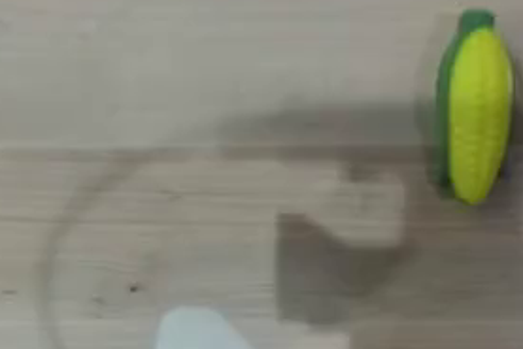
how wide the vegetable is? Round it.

4 cm.

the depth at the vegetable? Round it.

33 cm.

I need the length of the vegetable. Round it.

10 cm.

